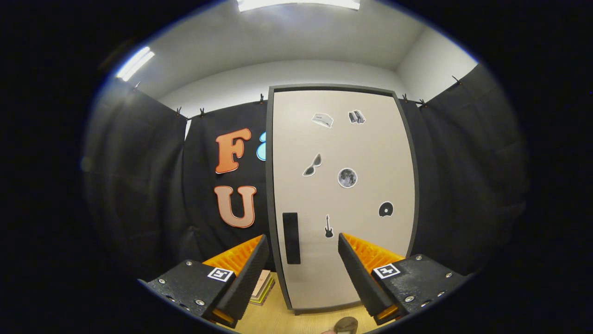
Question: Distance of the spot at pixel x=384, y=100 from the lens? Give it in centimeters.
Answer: 32.7 centimeters.

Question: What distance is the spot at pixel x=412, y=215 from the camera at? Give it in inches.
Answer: 11.3 inches.

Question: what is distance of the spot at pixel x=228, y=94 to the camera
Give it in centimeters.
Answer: 140.4 centimeters.

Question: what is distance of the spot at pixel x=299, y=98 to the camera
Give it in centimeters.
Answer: 33.1 centimeters.

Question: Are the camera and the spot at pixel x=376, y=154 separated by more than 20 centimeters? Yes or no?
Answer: Yes.

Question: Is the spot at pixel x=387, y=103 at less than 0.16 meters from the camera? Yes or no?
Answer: No.

